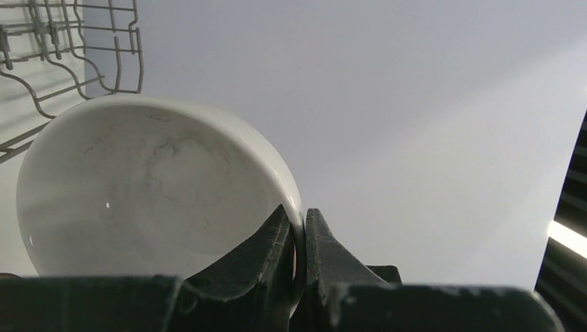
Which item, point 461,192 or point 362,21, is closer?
point 362,21

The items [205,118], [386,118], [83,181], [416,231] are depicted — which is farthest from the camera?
[416,231]

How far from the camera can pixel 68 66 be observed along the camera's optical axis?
0.545 meters

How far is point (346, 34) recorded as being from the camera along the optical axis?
649mm

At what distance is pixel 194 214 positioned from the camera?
17.1 cm

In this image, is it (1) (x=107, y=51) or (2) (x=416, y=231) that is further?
(2) (x=416, y=231)

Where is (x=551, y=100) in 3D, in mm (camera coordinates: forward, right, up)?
(687, 505, 129)

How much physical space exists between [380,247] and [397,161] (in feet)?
0.595

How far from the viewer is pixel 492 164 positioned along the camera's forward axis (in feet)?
2.332

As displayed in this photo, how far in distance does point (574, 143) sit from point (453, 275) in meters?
0.367

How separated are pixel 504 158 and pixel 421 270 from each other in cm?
28.5

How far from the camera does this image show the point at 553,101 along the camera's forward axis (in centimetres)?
68.8

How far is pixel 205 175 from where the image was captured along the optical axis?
0.167m

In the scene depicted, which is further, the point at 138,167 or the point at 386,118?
the point at 386,118

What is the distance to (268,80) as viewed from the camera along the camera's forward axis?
662mm

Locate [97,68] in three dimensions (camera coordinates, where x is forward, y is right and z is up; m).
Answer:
(0.603, -0.313, 0.157)

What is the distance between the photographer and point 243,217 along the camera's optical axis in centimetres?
17.1

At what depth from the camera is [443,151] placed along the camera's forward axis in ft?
2.302

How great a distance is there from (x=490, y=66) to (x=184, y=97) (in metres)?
0.567

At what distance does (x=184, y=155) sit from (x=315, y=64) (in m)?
0.532

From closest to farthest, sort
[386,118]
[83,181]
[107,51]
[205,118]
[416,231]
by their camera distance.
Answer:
[205,118], [83,181], [107,51], [386,118], [416,231]

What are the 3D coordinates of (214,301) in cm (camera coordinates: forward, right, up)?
(4.2, -0.9, -1.6)

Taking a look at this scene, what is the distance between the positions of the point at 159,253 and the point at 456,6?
26.55 inches
